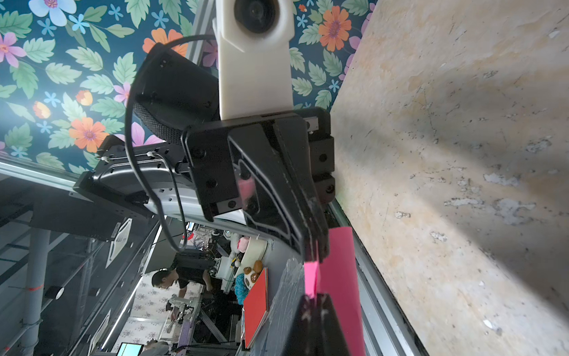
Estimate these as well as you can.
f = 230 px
[request] Of the two, the spot at pixel (494, 313) and the spot at pixel (238, 273), which is closest to the camera?
[reply] spot at pixel (494, 313)
[request] Measure how far the spot at pixel (257, 98) and the spot at pixel (238, 273) are from each other. I need it in cm. Just the number.
[reply] 82
[request] So how far away from us is the spot at pixel (413, 347) in this picture (cm)? Just the number.
[reply] 22
[request] How far is it from the spot at pixel (434, 311) over to the spot at pixel (413, 347) (cm)? Just the number.
[reply] 4
